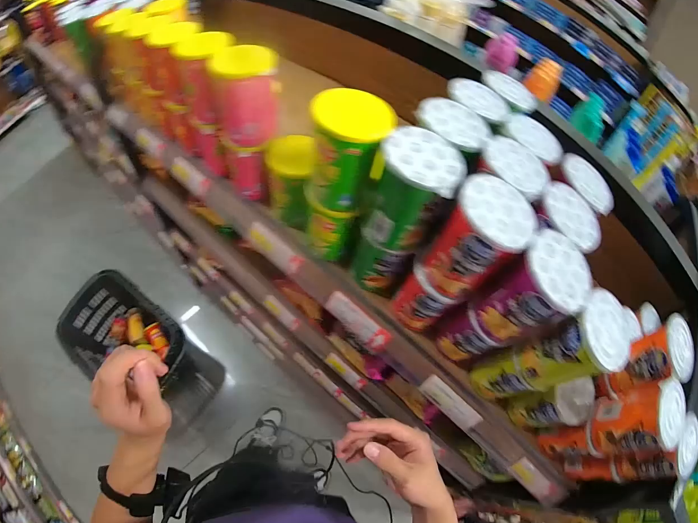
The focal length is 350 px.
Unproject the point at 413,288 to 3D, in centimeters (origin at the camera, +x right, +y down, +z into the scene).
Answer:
(7.4, 3.0, 39.0)

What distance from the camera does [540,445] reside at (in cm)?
38.7

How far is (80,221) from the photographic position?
1911mm

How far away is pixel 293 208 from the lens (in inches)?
16.99

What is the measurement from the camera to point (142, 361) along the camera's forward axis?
238 millimetres

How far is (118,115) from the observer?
0.587 meters

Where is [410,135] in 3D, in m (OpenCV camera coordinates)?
(0.057, -0.111, 0.291)

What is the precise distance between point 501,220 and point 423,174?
0.238 ft

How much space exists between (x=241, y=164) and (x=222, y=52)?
0.160 meters

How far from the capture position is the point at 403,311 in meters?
0.418

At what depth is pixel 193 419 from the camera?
1314 millimetres

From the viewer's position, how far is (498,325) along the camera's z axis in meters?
0.309

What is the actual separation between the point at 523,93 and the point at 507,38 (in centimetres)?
43.3

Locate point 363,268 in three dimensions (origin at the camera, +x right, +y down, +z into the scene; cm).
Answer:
(1.8, 0.9, 43.8)

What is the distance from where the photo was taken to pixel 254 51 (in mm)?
326

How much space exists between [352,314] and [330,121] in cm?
26.3
